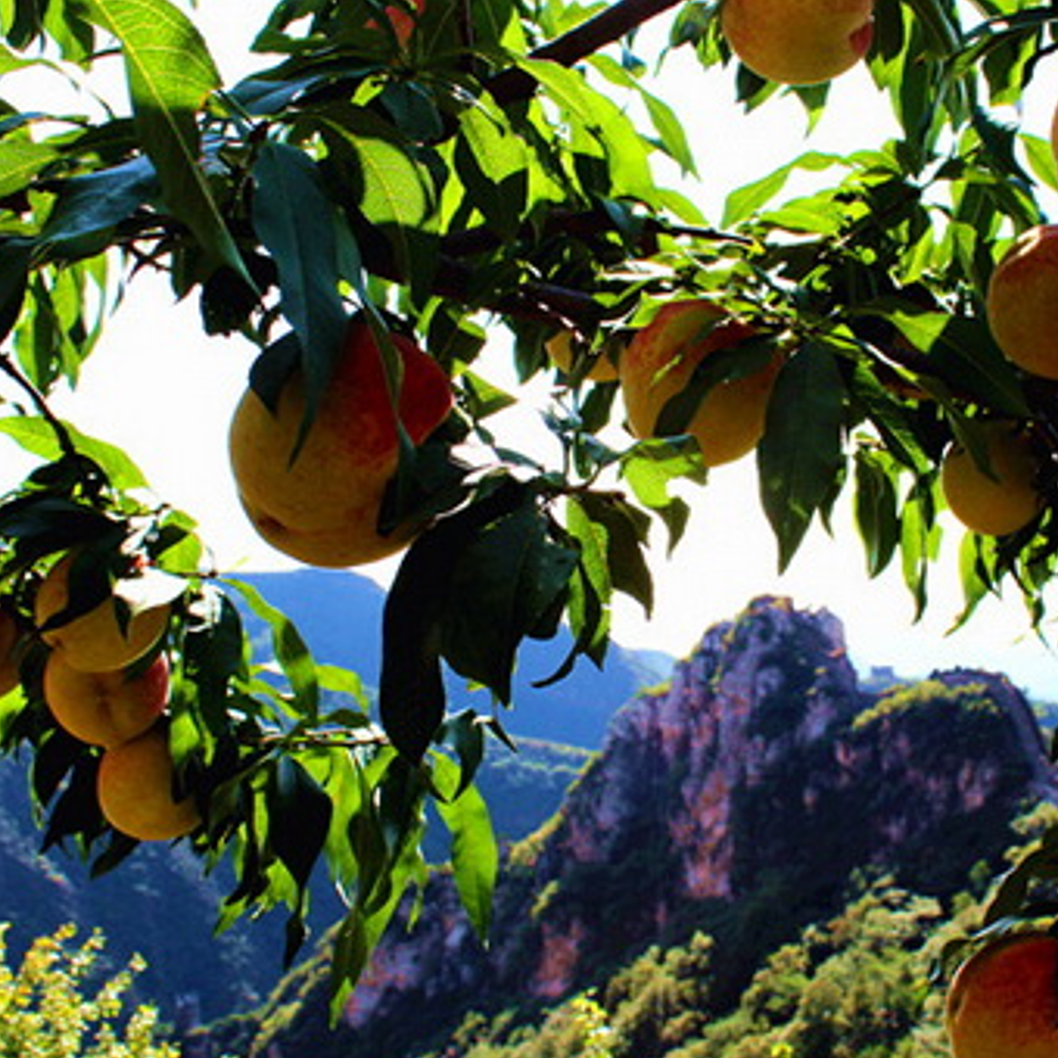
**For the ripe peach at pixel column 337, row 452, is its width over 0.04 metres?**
Yes.

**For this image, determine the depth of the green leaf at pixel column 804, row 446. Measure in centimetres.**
53.9 centimetres.

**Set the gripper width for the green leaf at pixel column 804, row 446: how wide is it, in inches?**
1.2 inches.

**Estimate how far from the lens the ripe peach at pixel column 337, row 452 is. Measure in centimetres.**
56.2 centimetres.

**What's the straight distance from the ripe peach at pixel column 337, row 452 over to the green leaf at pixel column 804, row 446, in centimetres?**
17.0 centimetres.

